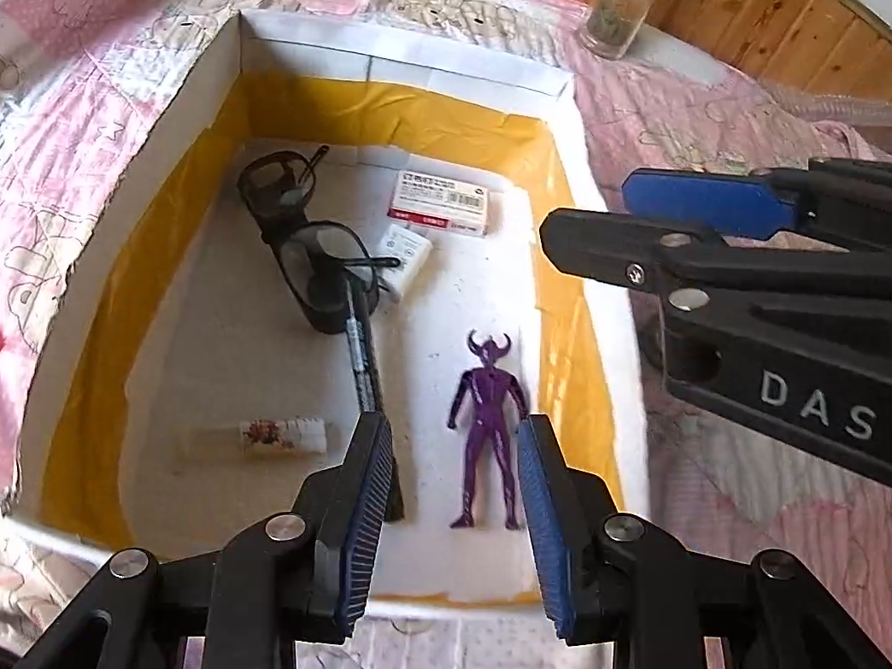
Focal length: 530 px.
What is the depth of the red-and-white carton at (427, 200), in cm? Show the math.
Physical span: about 6.9 cm
Endpoints: (393, 194), (488, 213)
Apparent span = sqrt((488 - 393)^2 + (213 - 194)^2) = 97 px
Distance from the camera = focal length * physical span / apparent span = 530 * 6.9 / 97 = 37.7 cm
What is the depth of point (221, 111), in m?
0.298
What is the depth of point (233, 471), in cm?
25.2
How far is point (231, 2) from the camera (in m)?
0.485
